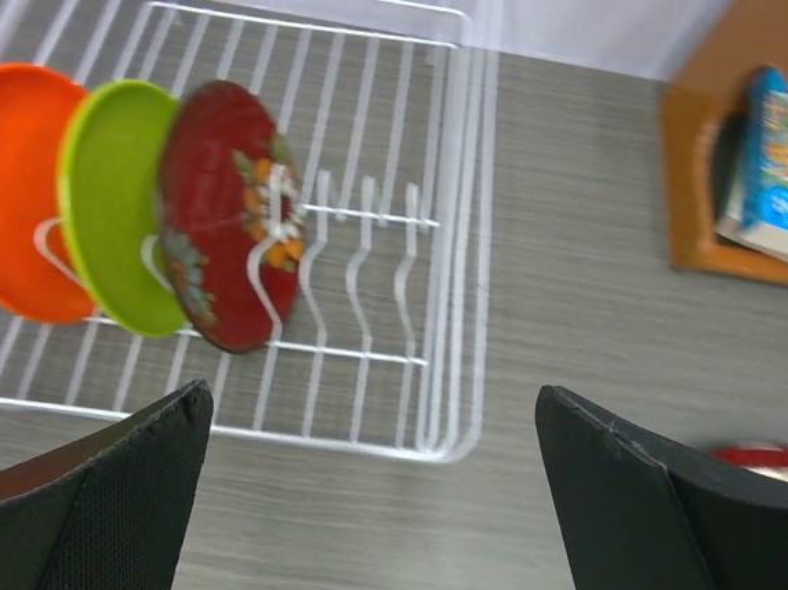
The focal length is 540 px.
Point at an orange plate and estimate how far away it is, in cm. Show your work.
Location: (11, 110)
Endpoints: (14, 63), (22, 315)
Size in pixels = sqrt((22 - 14)**2 + (315 - 63)**2) = 252 px
Actual size ~ 13.5 cm
Distance = focal length * actual size / size in pixels = 540 * 13.5 / 252 = 28.9 cm
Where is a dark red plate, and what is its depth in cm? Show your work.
Location: (222, 150)
Endpoints: (214, 82), (244, 350)
Size in pixels = sqrt((244 - 214)**2 + (350 - 82)**2) = 270 px
Actual size ~ 15.3 cm
Distance = focal length * actual size / size in pixels = 540 * 15.3 / 270 = 30.6 cm
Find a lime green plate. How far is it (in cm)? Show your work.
Location: (116, 134)
Endpoints: (115, 82), (123, 326)
Size in pixels = sqrt((123 - 115)**2 + (326 - 82)**2) = 244 px
Actual size ~ 13.0 cm
Distance = focal length * actual size / size in pixels = 540 * 13.0 / 244 = 28.8 cm
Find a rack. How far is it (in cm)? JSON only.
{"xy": [373, 368], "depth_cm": 38.2}
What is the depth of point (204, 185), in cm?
29.3
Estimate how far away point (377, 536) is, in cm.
34.1
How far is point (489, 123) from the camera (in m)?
0.472
